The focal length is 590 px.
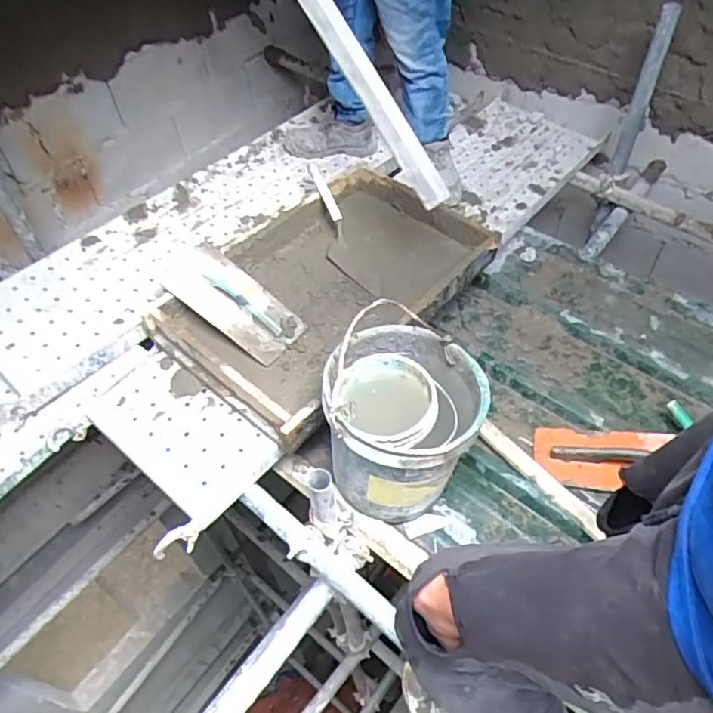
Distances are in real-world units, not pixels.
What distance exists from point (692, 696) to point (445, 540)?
2.729ft

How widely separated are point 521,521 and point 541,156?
124.9cm

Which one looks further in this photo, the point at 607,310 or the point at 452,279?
the point at 607,310

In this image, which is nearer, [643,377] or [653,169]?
[643,377]

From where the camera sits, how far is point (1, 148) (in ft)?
6.25

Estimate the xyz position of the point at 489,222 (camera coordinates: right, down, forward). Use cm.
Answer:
(40.0, -40.2, 175.6)

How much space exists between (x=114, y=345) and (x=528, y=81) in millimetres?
1785

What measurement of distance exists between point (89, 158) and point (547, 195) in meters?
1.66

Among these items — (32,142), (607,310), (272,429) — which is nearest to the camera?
(272,429)

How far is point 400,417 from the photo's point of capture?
122.4 cm

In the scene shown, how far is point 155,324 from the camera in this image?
1.38 m

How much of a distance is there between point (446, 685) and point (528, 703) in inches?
4.35

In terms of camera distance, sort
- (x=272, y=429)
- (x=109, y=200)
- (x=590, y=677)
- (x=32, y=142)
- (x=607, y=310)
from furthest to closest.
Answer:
(x=109, y=200), (x=32, y=142), (x=607, y=310), (x=272, y=429), (x=590, y=677)

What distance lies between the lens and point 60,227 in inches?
84.52

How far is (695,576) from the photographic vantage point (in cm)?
43.8

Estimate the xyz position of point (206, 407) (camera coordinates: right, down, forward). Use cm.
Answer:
(-34.5, 11.7, 135.0)

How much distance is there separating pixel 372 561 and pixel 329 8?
1270 mm

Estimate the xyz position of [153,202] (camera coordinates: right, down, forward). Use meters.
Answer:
(-0.628, -0.476, 1.814)

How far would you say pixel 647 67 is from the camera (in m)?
1.71

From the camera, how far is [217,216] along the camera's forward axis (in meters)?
1.78

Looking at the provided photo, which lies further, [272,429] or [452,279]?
[452,279]

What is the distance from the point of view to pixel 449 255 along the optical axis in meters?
1.57

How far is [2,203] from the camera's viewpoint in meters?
1.55
